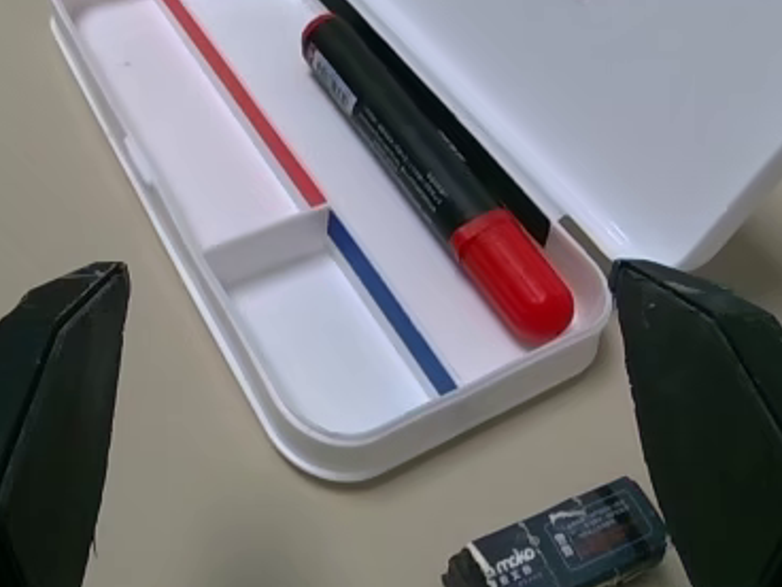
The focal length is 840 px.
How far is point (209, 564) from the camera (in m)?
0.166
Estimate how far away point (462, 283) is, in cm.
21.0
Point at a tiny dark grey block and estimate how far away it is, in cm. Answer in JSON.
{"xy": [568, 543], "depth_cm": 15.8}
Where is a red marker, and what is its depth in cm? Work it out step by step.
Pixel: (436, 160)
Edges: (409, 199), (461, 158)
Size in the image = sqrt((461 - 409)^2 + (199 - 158)^2) = 66 px
Actual size: about 1.7 cm
Distance = focal length * actual size / size in the image = 840 * 1.7 / 66 = 21.6 cm
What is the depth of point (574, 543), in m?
0.158
